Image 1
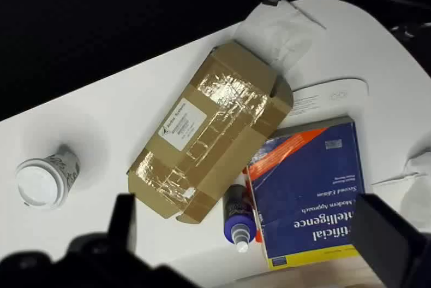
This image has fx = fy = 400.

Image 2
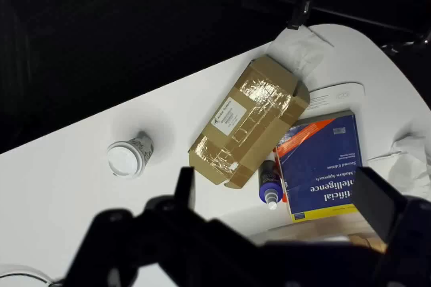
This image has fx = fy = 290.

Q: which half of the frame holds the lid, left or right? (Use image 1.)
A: left
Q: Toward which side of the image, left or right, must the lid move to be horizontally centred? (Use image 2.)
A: right
